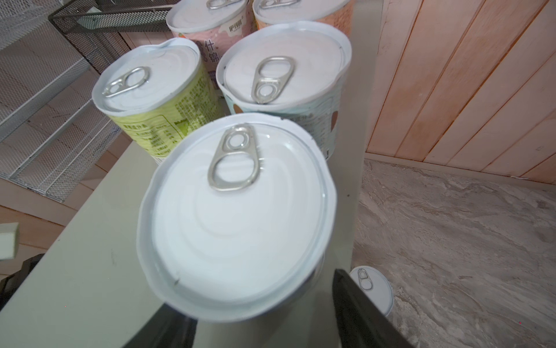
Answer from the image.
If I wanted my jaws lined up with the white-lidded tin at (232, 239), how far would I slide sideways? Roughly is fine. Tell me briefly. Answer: Estimate: 0.01 metres left.
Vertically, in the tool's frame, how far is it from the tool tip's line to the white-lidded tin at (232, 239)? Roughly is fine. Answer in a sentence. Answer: Jog 0.04 metres up.
